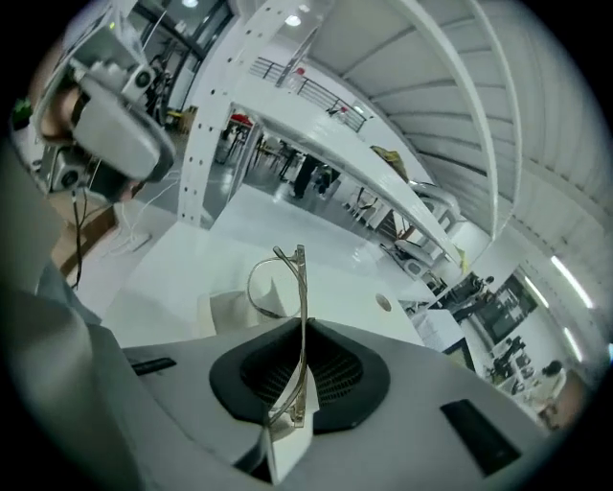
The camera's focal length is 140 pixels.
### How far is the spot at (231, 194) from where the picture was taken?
74.3 cm

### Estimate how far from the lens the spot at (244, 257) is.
24.8 cm

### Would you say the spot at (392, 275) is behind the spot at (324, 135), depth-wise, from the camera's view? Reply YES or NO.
YES

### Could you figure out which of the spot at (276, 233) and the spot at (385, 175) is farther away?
the spot at (276, 233)

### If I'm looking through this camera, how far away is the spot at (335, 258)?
65.4 cm

